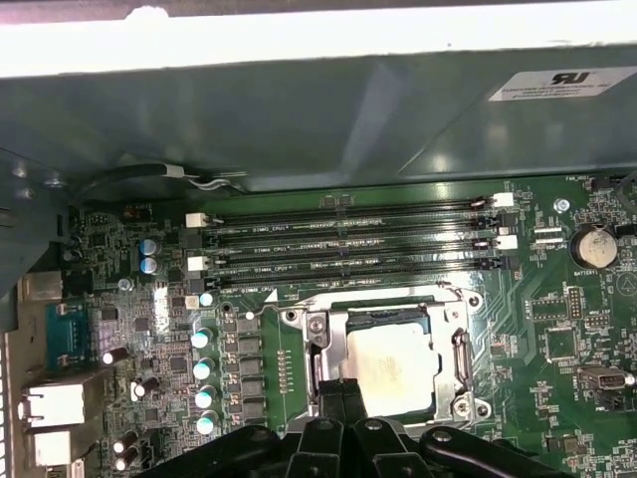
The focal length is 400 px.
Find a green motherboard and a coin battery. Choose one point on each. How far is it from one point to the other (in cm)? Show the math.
Green motherboard: at (557, 330), depth ≈ 20.5 cm
Coin battery: at (596, 244), depth ≈ 20.1 cm
Offset across the image ≈ 4.8 cm
Depth offset = 20.5 − 20.1 = 0.4 cm
Straight-line distance = √(offset across the image² + depth offset²) = √(4.8² + 0.4²) = 4.8 cm
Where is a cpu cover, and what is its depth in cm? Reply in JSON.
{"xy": [460, 349], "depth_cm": 19.7}
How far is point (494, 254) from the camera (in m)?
0.197
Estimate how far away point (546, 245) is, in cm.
20.7
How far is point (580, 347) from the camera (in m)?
0.205
